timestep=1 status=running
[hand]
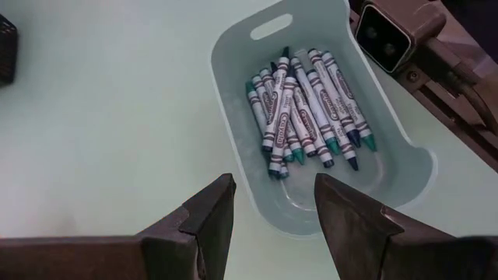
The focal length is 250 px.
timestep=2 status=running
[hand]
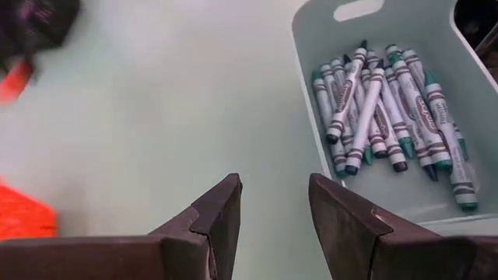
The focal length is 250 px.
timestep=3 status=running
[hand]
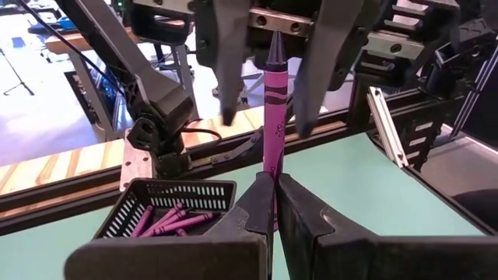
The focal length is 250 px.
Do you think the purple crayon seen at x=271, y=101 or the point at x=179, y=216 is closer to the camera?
The purple crayon seen at x=271, y=101.
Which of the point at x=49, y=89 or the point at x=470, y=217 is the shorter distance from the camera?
The point at x=470, y=217.
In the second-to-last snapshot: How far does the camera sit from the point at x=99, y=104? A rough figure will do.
About 27 centimeters.
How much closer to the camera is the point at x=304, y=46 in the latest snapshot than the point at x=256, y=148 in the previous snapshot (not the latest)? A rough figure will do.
4 centimeters.
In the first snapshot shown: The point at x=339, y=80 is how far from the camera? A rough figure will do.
About 20 centimeters.
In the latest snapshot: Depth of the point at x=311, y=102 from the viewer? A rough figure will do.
About 12 centimeters.
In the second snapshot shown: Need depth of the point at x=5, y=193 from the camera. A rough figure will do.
About 18 centimeters.
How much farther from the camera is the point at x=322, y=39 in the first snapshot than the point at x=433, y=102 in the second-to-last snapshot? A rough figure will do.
5 centimeters.
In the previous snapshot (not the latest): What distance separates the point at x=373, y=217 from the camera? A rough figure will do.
About 7 centimeters.
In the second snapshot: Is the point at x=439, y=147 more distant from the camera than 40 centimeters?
No.
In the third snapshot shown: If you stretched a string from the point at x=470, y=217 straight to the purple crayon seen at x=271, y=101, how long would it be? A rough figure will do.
About 40 centimeters.
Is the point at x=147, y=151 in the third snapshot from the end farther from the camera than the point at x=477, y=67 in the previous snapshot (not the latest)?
Yes.
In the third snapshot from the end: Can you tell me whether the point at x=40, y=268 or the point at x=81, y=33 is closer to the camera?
The point at x=40, y=268.
